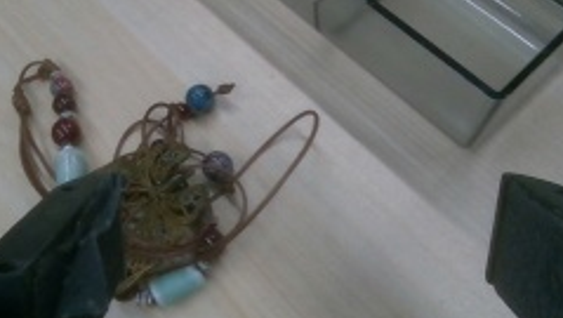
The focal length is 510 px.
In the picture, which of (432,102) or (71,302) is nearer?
(71,302)

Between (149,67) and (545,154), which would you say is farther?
(149,67)

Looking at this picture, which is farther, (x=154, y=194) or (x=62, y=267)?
(x=154, y=194)

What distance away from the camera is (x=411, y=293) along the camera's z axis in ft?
0.49

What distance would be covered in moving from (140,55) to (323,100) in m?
0.07

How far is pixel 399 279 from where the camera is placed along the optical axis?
150mm

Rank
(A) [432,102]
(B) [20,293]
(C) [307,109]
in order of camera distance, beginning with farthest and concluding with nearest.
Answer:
1. (C) [307,109]
2. (A) [432,102]
3. (B) [20,293]

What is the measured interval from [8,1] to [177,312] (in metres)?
0.14

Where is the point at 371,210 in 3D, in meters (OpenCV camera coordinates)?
(0.027, 0.016, 0.158)

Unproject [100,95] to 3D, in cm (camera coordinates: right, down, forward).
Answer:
(-6.6, -2.3, 18.2)

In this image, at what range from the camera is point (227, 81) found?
0.587 feet

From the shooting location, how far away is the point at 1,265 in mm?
62

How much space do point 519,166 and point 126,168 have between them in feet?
0.40

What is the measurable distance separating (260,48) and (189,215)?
0.07 metres

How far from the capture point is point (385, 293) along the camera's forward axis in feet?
0.49

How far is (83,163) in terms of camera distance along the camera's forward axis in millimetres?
171

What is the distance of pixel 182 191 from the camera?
0.500ft

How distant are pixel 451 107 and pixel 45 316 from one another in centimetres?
11.3

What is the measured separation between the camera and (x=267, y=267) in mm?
155

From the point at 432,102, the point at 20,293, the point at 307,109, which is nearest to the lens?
the point at 20,293

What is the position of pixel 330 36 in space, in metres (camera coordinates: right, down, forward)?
(0.016, -0.040, 0.170)

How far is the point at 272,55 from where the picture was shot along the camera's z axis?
0.593 ft

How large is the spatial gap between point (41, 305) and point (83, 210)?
0.02m
